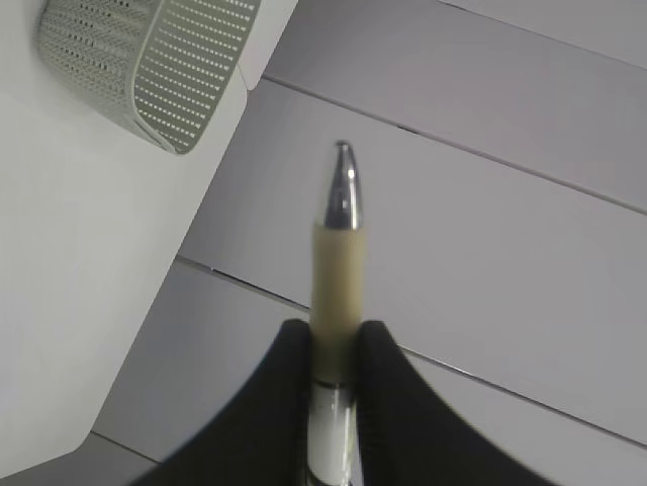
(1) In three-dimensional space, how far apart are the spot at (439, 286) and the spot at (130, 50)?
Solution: 28.6 inches
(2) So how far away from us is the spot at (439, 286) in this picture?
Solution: 36.9 inches
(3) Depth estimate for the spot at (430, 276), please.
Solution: 37.1 inches
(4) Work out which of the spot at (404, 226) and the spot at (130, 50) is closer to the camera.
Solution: the spot at (130, 50)
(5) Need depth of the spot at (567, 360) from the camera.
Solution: 35.5 inches
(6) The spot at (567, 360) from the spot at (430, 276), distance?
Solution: 11.1 inches
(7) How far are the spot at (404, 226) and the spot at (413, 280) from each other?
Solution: 4.2 inches
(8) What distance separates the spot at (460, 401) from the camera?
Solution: 35.6 inches
